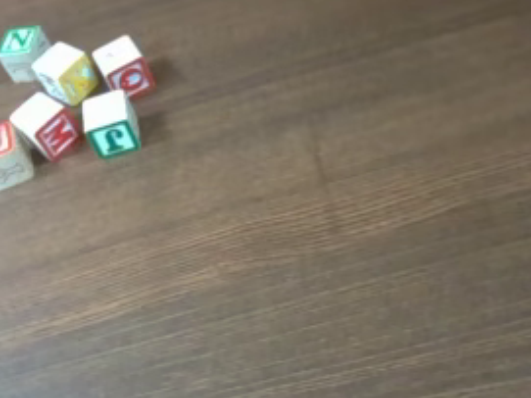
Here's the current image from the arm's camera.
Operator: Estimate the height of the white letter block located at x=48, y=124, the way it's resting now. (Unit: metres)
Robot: The white letter block located at x=48, y=124 rises 0.030 m from the tabletop.
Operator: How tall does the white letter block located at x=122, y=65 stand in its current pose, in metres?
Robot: As it sits, the white letter block located at x=122, y=65 is 0.029 m tall.
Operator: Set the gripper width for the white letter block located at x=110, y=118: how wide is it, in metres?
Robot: The real width of the white letter block located at x=110, y=118 is roughly 0.035 m.
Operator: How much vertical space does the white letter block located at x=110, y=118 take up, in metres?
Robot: As it sits, the white letter block located at x=110, y=118 is 0.029 m tall.
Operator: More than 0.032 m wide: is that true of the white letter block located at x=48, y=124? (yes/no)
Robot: Yes.
